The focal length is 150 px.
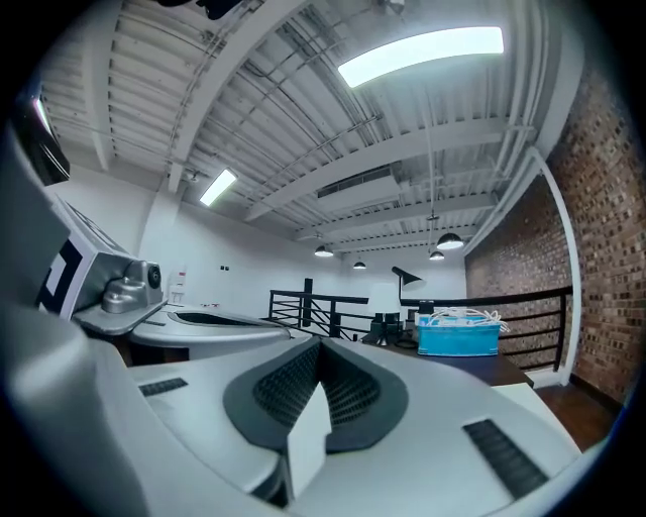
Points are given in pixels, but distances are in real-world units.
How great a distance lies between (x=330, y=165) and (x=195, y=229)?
9.449 ft

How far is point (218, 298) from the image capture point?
2862mm

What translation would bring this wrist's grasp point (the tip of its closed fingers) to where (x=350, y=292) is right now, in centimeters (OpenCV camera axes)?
(107.5, 123.5, 541.7)

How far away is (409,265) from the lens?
4595 millimetres

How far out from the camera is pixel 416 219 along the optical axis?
132.20 inches

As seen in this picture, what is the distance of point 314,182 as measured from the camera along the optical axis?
218.6 centimetres

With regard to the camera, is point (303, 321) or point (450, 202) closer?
point (450, 202)

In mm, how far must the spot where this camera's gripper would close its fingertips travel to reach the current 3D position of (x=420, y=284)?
798

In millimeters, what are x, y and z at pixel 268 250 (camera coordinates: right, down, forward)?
(-1420, -183, 3946)

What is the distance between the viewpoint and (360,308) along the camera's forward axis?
5141 millimetres

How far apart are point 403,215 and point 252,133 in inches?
118.64

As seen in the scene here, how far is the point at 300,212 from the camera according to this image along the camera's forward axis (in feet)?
11.71

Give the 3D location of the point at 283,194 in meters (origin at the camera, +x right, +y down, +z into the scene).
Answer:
(-0.703, -1.147, 2.588)

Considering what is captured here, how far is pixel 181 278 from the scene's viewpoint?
88.66 inches

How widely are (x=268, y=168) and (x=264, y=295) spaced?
9.733 feet

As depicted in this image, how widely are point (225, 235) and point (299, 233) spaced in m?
2.09

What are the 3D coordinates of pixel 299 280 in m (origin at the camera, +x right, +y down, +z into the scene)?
(-0.712, 0.704, 4.696)

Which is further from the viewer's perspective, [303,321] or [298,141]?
[303,321]

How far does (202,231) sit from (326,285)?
13.740 ft

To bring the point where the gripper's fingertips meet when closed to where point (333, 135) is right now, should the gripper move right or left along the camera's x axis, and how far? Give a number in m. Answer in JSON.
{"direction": "right", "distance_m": 0.150}

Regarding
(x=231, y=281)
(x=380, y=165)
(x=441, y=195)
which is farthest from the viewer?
(x=231, y=281)

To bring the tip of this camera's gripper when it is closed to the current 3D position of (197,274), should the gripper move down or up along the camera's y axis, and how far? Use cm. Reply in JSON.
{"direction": "down", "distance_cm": 27.9}

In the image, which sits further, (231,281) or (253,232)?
(253,232)

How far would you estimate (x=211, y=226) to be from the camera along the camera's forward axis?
2.83m

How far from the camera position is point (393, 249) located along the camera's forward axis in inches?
194.85

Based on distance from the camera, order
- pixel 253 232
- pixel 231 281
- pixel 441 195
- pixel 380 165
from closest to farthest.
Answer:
pixel 380 165
pixel 441 195
pixel 231 281
pixel 253 232

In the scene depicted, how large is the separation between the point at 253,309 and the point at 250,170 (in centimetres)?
307.4
